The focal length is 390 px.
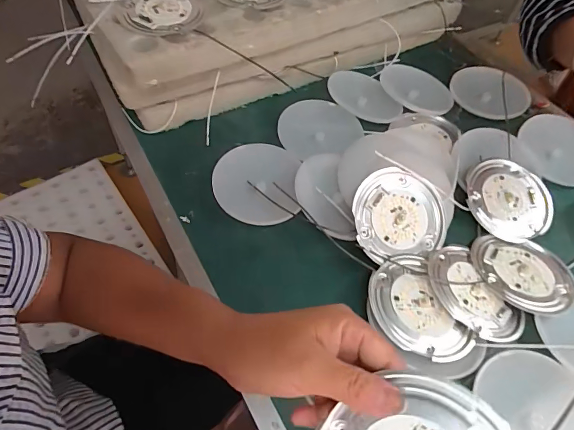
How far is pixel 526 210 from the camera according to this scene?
472 millimetres

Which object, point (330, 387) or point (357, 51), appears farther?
point (357, 51)

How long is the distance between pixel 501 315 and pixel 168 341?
12.57 inches

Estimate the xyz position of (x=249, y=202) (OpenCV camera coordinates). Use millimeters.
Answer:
(-44, -15, 446)

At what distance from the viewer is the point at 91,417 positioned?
0.321 metres

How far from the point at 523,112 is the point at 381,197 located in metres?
0.317

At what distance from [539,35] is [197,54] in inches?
17.10

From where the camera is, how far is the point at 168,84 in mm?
467

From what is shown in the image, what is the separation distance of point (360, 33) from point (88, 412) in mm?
570

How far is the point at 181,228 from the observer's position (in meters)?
0.429

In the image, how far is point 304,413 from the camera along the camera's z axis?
23.0cm

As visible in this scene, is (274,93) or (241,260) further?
(274,93)

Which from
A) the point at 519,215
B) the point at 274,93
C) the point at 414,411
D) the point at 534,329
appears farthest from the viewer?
the point at 274,93

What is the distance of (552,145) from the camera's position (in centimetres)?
53.9

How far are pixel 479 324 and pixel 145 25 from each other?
47.5 centimetres

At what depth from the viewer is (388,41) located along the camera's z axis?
613mm

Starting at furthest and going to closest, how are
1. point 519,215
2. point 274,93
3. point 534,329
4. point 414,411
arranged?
point 274,93
point 519,215
point 534,329
point 414,411

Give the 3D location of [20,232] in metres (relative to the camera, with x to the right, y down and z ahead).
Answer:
(-0.199, 0.013, 0.280)

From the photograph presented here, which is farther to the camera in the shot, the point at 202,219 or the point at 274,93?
the point at 274,93

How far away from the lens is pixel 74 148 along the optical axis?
4.778 ft

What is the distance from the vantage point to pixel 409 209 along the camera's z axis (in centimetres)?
42.0

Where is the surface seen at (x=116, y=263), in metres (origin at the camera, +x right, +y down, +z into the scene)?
(-0.139, 0.040, 0.310)

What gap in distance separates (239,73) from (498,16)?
89.45 inches
